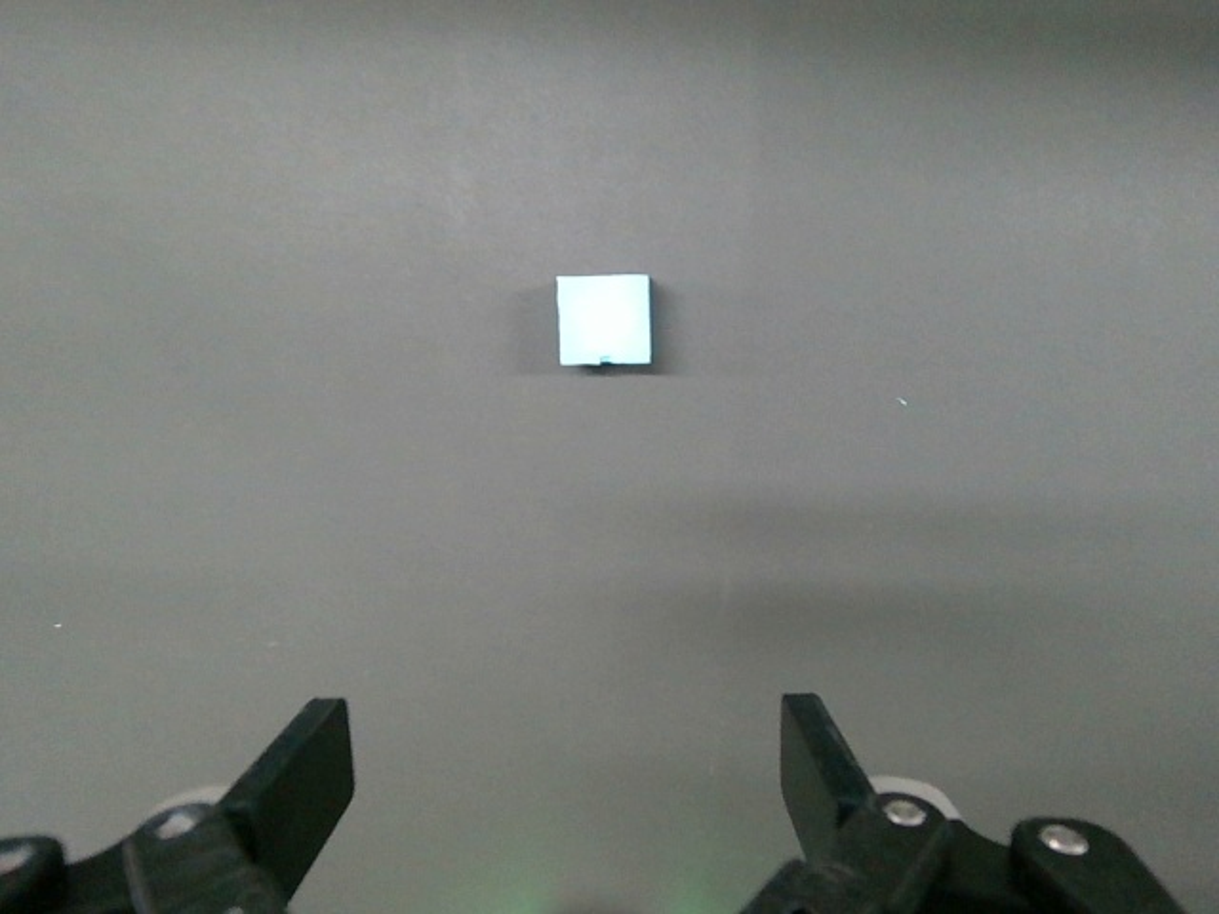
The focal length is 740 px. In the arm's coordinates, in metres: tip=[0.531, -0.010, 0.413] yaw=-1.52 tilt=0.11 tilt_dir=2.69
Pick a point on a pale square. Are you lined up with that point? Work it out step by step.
Pale square: pixel (602, 318)
Spot straight below the gripper: (629, 449)
Gap right in the image ≈ -0.016 m
Gap up in the image ≈ 0.099 m
Image right, in the arm's axes = (cos(yaw), sin(yaw)) = (cos(-1.52), sin(-1.52)) = (0.051, -0.999)
Image up, in the arm's axes = (-sin(yaw), cos(yaw)) = (0.999, 0.051)
Move = gap right × image right + gap up × image up = -0.016 × (0.051, -0.999) + 0.099 × (0.999, 0.051) = (0.098, 0.021) m
New position = tip + move = (0.531, -0.010) + (0.098, 0.021) = (0.629, 0.011) m
Distance to move = √(0.098² + 0.021²) = 0.100 m
Lined up (within 0.02 m)? 0.100 ≥ 0.02, so no
